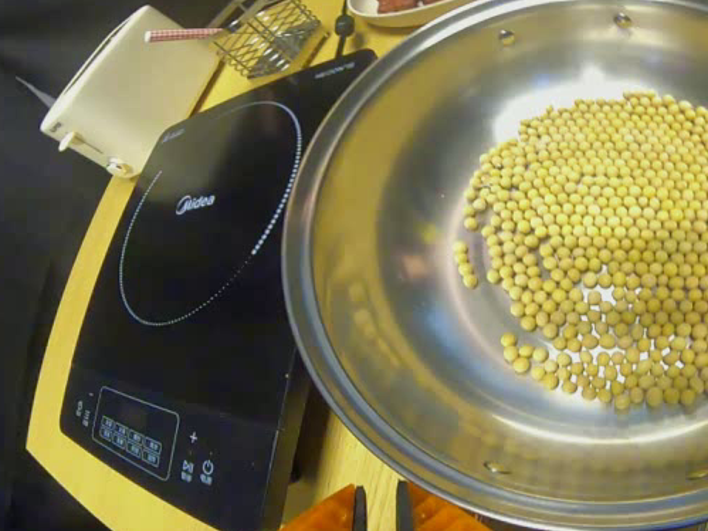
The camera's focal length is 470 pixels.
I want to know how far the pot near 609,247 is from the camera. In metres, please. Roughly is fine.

0.18 m

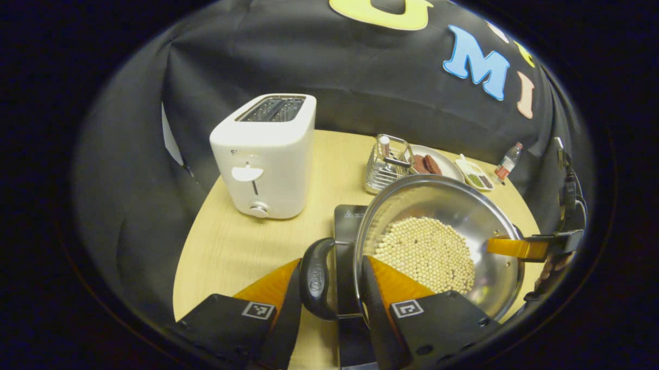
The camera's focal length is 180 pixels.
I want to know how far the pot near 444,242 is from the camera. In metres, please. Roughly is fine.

0.21 m

